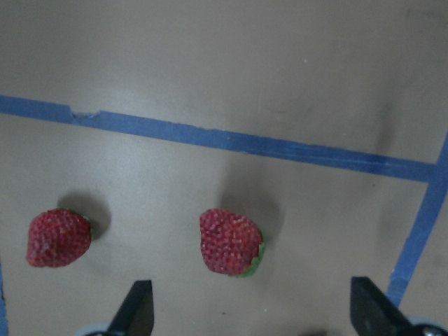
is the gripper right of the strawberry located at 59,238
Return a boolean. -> true
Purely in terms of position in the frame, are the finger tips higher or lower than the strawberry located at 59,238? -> Lower.
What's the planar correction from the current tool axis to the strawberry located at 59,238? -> Left 0.096 metres and up 0.022 metres.
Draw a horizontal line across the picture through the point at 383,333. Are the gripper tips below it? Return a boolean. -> False.
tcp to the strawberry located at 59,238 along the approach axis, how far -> Approx. 0.006 metres.
